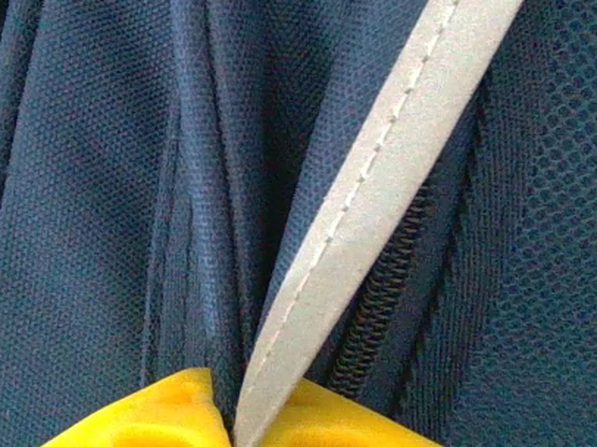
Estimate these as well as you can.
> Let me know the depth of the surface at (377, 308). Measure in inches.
3.6
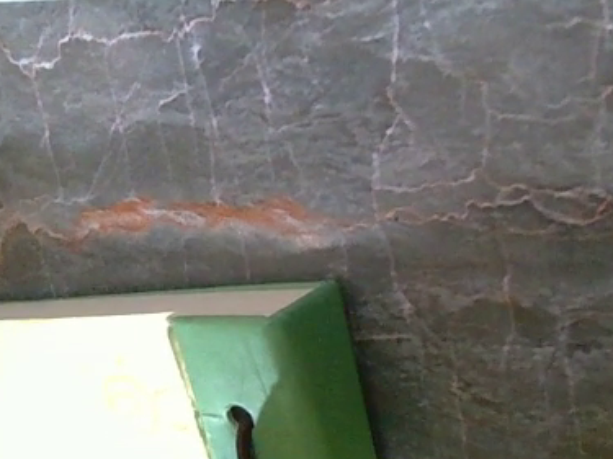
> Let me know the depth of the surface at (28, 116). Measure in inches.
4.9
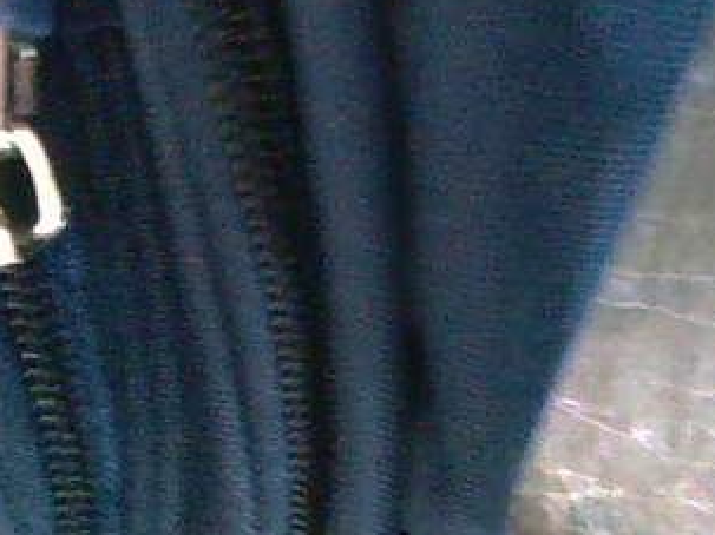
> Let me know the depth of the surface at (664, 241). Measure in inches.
5.6
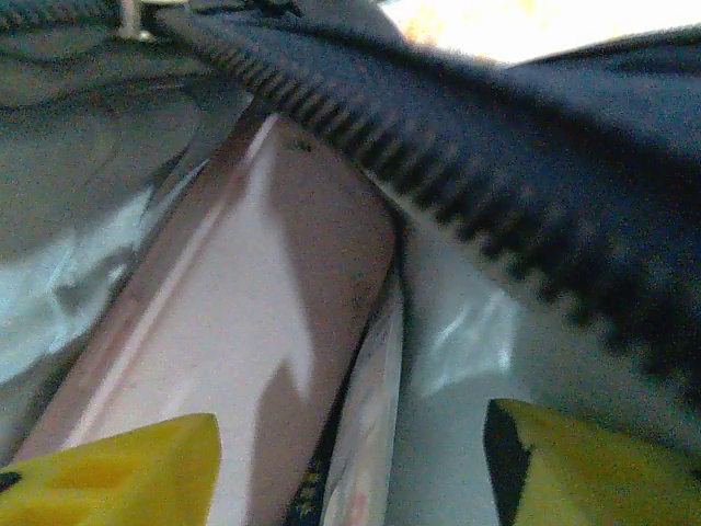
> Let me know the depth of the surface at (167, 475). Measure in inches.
2.7
